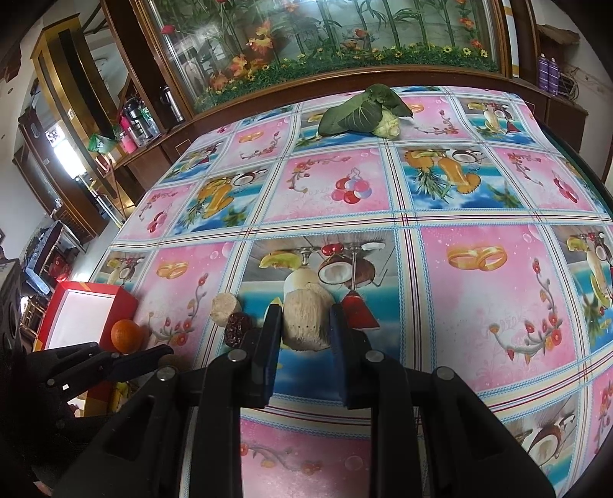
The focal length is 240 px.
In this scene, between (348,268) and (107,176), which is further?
(107,176)

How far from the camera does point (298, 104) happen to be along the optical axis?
39.8cm

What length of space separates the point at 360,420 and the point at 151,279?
25.0 cm

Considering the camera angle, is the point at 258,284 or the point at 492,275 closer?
the point at 492,275

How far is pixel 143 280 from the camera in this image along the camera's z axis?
0.233m

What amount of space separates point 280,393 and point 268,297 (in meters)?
0.072

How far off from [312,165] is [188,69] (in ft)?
4.350

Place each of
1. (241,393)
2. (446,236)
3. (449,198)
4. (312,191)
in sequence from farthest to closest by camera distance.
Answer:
(312,191) > (449,198) > (446,236) > (241,393)

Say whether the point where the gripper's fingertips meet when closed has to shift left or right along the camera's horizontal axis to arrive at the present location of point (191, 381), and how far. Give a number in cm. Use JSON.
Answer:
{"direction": "left", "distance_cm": 4.1}

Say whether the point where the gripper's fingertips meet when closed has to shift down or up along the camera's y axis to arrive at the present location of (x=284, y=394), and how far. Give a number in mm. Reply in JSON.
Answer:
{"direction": "down", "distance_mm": 48}

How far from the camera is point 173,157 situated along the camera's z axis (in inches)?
47.04

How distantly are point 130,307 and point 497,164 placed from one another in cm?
44.4

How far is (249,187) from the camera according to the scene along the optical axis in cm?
28.3

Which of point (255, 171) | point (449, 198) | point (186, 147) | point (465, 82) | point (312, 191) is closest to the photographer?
point (449, 198)

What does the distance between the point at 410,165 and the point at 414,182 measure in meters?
0.033

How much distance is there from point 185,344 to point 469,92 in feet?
1.813

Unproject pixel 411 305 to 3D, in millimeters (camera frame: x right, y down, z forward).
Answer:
(68, 33, 135)

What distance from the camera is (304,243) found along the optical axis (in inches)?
7.64

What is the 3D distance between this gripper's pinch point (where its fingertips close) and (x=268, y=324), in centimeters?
3.5

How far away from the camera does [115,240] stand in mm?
310

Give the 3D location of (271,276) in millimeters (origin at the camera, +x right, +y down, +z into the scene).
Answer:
(-25, 18, 183)

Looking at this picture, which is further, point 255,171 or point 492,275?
point 255,171

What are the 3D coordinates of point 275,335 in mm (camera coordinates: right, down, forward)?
(-12, 34, 93)

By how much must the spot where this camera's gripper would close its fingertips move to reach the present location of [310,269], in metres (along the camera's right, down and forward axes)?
(0.004, -0.024, 0.047)

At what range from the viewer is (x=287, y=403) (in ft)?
0.388

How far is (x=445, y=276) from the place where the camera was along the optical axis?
0.139m

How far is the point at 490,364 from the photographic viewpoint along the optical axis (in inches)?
3.70
